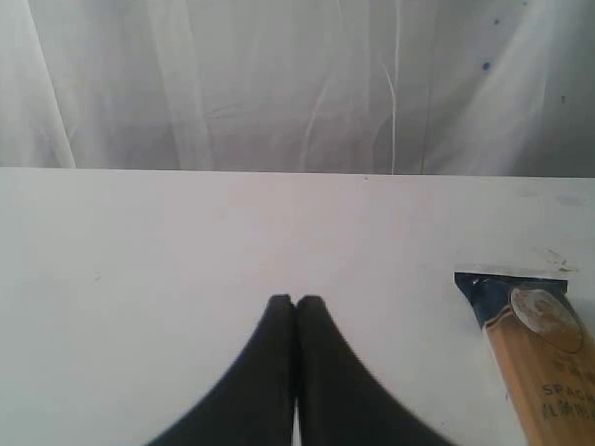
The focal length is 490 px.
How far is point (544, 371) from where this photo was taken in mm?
332

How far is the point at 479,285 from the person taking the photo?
0.42 metres

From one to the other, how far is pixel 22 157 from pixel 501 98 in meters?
0.79

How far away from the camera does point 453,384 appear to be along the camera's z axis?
1.205ft

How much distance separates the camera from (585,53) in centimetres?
68.9

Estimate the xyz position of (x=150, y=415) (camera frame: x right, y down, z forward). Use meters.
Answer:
(-0.101, 0.133, 0.343)

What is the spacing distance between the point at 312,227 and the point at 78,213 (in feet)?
0.99

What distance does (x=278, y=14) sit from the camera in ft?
2.25

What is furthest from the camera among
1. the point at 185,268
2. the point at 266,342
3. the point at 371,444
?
the point at 185,268

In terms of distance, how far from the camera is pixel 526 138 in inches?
29.96

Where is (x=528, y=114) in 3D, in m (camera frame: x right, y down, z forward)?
(0.348, -0.165, 0.740)

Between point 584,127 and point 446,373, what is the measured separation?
0.55m

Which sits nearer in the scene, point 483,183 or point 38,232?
point 38,232

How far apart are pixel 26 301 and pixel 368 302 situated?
0.32m

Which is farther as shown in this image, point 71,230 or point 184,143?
point 184,143

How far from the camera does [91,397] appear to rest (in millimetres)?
357

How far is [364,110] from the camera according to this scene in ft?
2.48

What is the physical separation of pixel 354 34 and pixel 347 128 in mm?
143

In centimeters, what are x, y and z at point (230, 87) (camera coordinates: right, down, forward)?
(-10.5, -21.1, 74.7)

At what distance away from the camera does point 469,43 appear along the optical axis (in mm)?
694

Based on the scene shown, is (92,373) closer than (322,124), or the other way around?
(92,373)

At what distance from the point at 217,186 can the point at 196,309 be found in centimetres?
28.5

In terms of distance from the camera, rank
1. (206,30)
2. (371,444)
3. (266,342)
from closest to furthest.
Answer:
(371,444) → (266,342) → (206,30)
